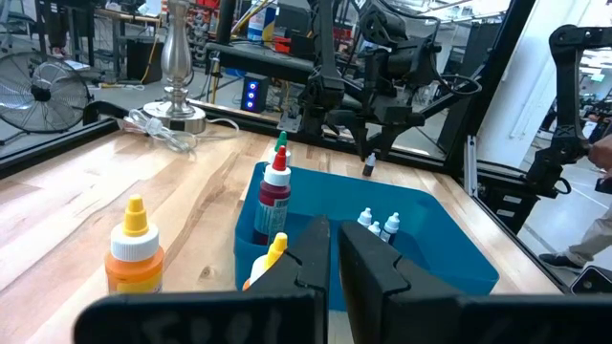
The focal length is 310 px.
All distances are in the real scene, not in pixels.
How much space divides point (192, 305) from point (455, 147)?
877 mm

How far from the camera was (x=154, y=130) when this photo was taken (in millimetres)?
645

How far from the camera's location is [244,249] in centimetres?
28.1

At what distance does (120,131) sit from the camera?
0.65 meters

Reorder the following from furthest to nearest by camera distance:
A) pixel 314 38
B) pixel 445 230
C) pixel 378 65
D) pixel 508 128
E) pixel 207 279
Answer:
pixel 508 128 → pixel 314 38 → pixel 378 65 → pixel 445 230 → pixel 207 279

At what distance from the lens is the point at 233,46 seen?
49.14 inches

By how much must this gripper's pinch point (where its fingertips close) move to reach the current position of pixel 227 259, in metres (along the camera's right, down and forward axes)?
(-0.112, 0.087, 0.278)

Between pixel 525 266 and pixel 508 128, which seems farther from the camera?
pixel 508 128

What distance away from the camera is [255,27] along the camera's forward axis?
169.7cm

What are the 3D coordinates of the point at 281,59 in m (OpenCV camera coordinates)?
(-0.108, -0.462, 1.236)

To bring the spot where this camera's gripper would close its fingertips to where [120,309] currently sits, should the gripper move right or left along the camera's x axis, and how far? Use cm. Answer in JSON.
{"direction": "left", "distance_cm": 3.1}

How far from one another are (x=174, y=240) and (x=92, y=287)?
10.5cm

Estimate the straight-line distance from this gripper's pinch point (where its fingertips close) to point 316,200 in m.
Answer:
0.41

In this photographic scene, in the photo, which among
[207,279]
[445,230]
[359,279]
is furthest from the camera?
[445,230]

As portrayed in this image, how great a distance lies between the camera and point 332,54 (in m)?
0.65

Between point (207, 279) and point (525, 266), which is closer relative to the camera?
point (207, 279)

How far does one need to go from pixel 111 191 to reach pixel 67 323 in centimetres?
23.7

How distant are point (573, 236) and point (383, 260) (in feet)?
9.65

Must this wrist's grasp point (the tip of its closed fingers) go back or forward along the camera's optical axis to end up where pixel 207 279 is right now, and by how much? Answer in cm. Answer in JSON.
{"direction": "forward", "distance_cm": 24.3}

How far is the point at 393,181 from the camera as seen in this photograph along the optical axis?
2.358 ft

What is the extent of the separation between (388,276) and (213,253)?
365 millimetres

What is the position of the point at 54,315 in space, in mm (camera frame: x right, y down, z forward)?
(-229, 127, 276)

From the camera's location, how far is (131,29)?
12.926 ft

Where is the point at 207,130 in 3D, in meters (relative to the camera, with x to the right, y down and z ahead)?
(-0.250, -0.111, 0.766)

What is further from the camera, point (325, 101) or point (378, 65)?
point (325, 101)

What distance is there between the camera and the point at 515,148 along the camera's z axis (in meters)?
3.54

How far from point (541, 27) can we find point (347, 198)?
157.50 inches
